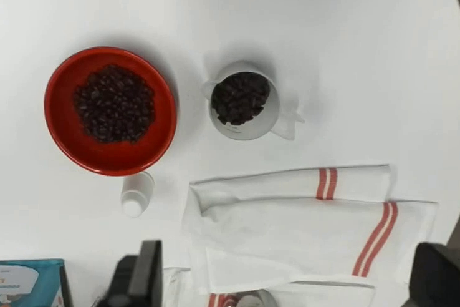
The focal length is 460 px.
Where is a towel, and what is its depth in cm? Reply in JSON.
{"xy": [283, 225], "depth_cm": 67.1}
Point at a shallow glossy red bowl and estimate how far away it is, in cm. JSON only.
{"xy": [116, 158], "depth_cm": 61.6}
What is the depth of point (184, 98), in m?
0.601
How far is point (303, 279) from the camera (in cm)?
72.9
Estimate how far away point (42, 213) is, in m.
0.694
